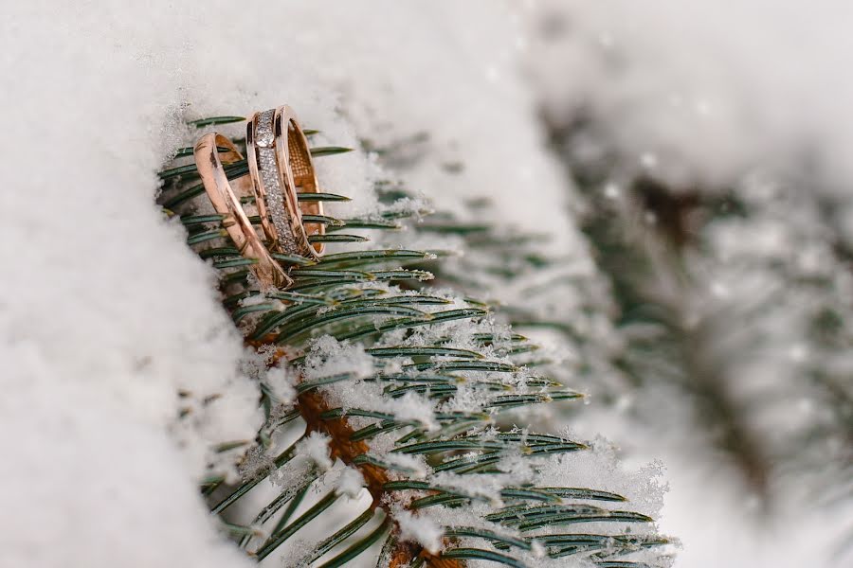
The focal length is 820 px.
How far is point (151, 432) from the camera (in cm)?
8.8
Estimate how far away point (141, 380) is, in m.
0.091
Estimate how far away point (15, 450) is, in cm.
8.1
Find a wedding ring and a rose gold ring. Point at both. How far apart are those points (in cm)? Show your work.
Wedding ring: at (233, 206), depth ≈ 10.6 cm
Rose gold ring: at (283, 181), depth ≈ 11.3 cm
Difference across the image ≈ 0.7 cm
Depth difference = 11.3 − 10.6 = 0.7 cm
Straight-line distance = √(difference across the image² + depth difference²) = √(0.7² + 0.7²) = 1.0 cm
